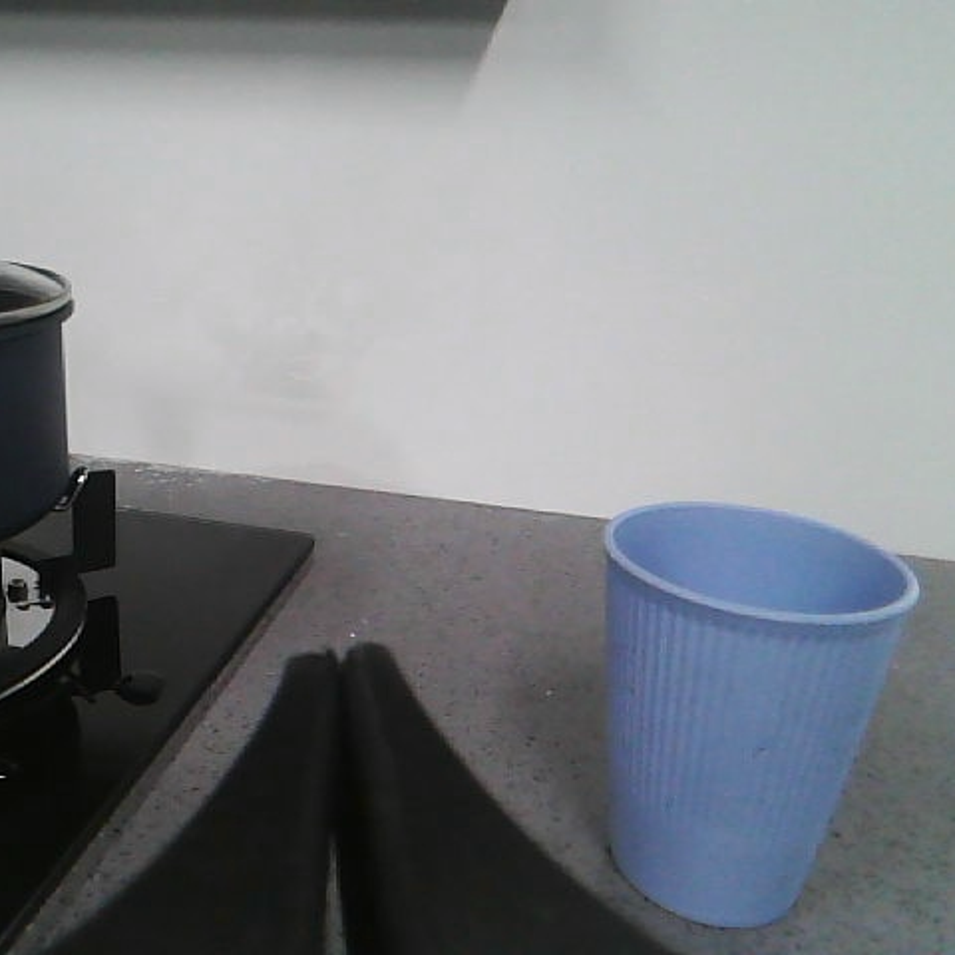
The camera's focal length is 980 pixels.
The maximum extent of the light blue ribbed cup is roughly 119 millimeters.
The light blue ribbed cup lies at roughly 237 millimeters from the camera.
